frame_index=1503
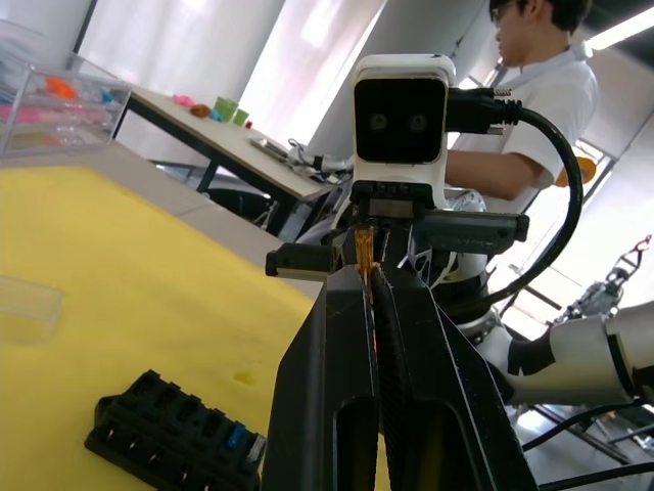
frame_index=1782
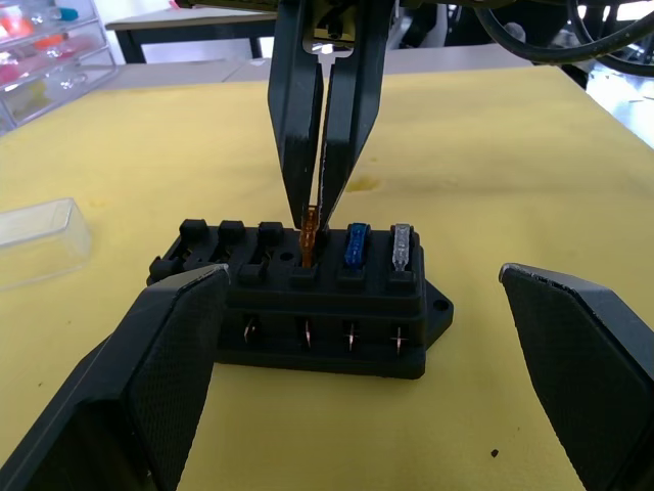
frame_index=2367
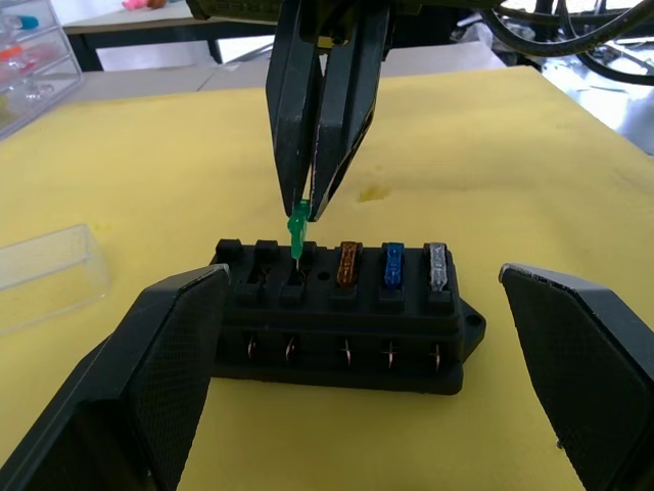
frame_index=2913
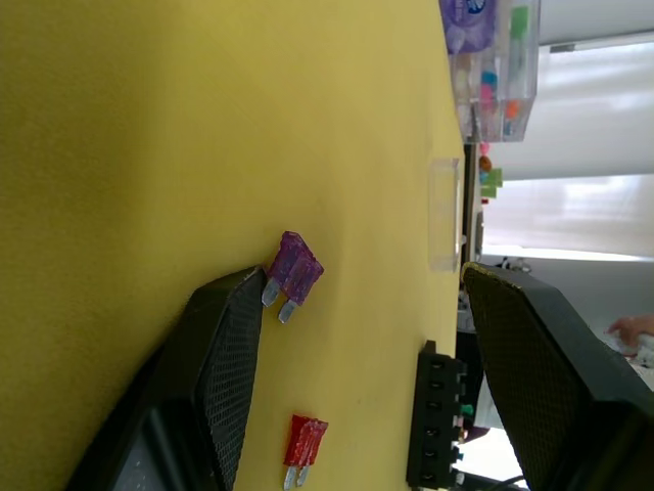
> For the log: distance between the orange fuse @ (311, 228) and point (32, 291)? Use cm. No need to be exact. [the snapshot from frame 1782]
Approximately 14 centimetres.
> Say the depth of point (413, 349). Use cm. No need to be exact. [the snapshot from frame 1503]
6 centimetres.
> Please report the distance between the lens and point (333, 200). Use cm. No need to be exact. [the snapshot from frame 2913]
It's roughly 14 centimetres from the lens.
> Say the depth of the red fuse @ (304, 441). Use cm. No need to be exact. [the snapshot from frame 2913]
Maybe 11 centimetres.
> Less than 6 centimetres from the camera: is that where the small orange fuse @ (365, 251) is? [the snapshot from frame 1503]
No.
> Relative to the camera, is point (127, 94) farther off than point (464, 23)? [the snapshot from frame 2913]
No.
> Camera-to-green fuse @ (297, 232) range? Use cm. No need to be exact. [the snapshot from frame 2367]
The camera is 12 centimetres from the green fuse @ (297, 232).
